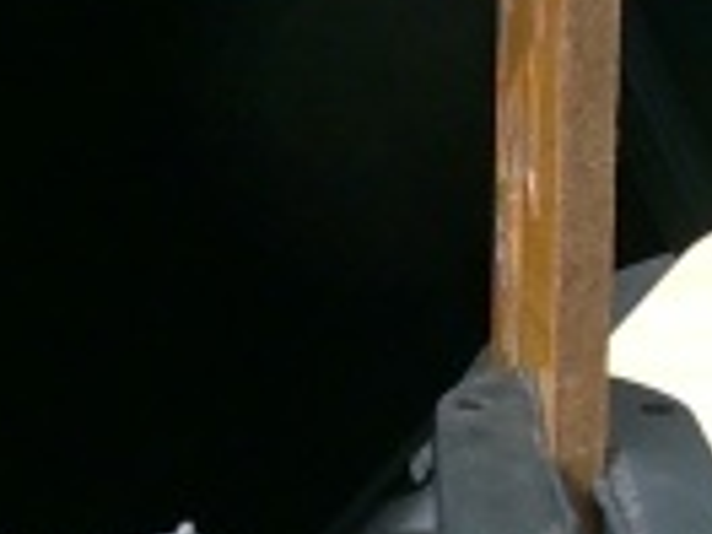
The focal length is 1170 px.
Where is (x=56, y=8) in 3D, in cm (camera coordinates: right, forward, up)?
(-32.9, 137.1, 28.4)

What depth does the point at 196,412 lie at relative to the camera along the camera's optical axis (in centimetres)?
143.9

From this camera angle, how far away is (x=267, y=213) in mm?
1496

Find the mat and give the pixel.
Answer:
[552, 72]

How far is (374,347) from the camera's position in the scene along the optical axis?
1.570 meters

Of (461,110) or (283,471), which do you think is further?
(461,110)

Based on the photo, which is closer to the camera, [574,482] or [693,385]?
[574,482]

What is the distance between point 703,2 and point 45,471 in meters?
1.015

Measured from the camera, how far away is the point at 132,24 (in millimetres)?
1417

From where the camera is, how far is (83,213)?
1.378 metres

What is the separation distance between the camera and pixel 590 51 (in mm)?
86

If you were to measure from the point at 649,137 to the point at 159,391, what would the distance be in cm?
76.4

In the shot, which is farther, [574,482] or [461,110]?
[461,110]

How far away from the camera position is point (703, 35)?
1.573 m

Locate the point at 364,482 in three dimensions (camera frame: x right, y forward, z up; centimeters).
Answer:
(1.3, 155.9, -29.1)

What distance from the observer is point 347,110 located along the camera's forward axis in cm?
155.7

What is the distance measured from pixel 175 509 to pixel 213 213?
14.32 inches

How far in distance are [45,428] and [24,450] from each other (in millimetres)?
34
